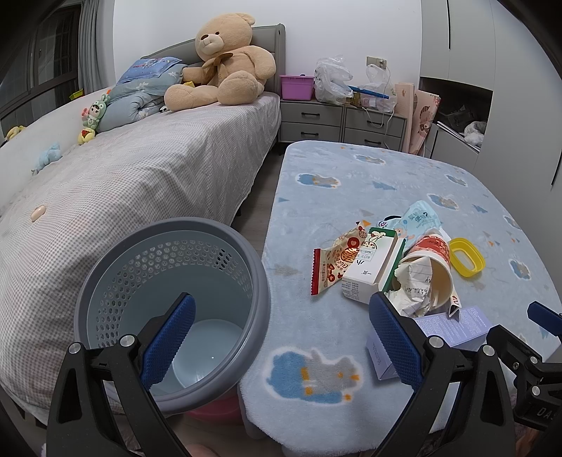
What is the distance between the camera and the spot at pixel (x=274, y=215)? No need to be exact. 33 cm
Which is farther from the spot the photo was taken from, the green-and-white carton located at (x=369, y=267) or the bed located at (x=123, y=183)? The bed
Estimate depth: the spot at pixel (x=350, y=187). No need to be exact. 40 cm
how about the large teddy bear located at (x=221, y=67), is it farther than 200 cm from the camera No
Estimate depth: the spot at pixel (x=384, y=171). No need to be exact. 47 cm
